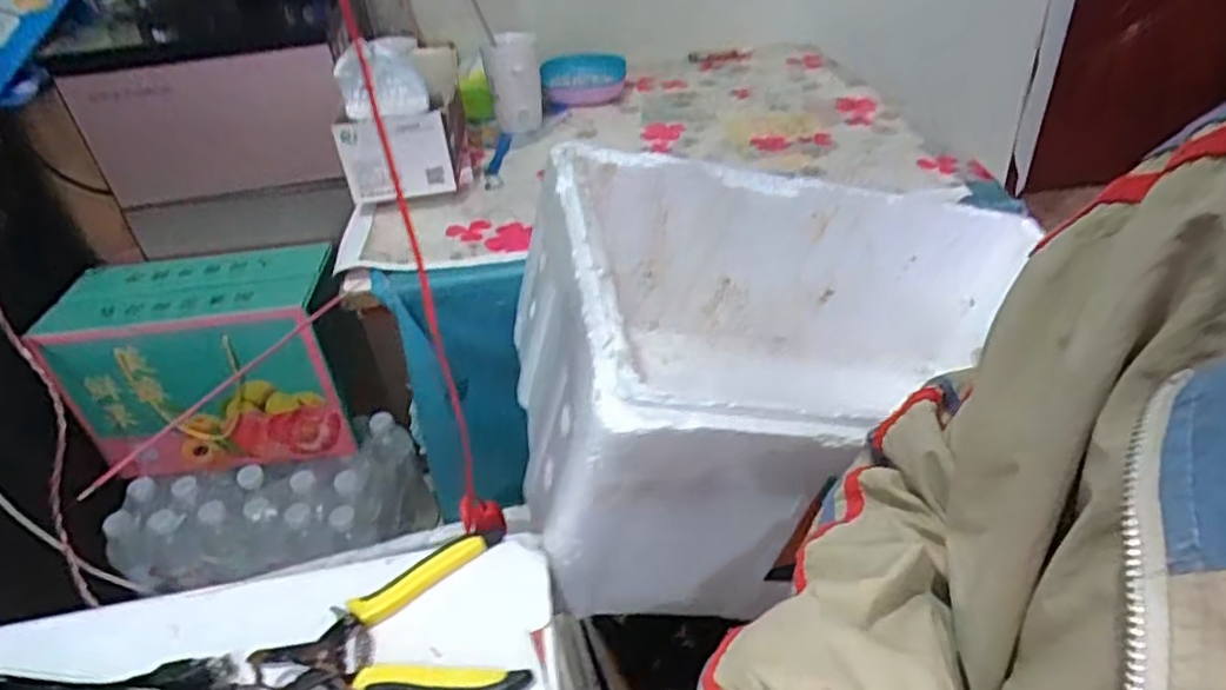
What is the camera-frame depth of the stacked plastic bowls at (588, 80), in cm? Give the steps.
Edge pixels: (540, 81), (626, 75)
Actual size across the view ≈ 13.1 cm
Size in pixels = √((626 - 540)² + (81 - 75)²) = 86 px
Focal length ≈ 750 px
Distance = focal length · actual size / size in pixels = 750 · 13.1 / 86 = 114.2 cm
